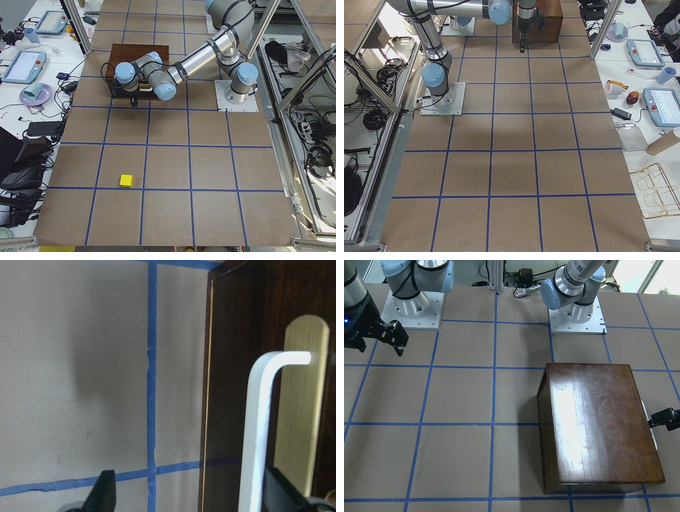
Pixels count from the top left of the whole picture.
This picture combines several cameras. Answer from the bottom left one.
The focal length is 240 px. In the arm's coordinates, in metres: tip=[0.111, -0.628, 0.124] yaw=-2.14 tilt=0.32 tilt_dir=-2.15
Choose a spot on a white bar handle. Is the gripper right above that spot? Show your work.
White bar handle: pixel (256, 432)
Where the gripper would land: (146, 425)
Offset right in the picture ≈ 0.028 m
Offset up in the picture ≈ 0.034 m (measured parallel to the ground, though from here the point appears below the landing spot)
Picture right, in the arm's axes = (cos(yaw), sin(yaw)) = (cos(-2.14), sin(-2.14)) = (-0.539, -0.842)
Picture up, in the arm's axes = (-sin(yaw), cos(yaw)) = (0.842, -0.539)
Move = offset right × picture right + offset up × picture up = 0.028 × (-0.539, -0.842) + 0.034 × (0.842, -0.539) = (0.014, -0.042) m
New position = tip + move = (0.111, -0.628) + (0.014, -0.042) = (0.125, -0.670) m
Distance to move = √(0.014² + (-0.042)²) = 0.044 m
Lined up (within 0.02 m)? 0.044 ≥ 0.02, so no
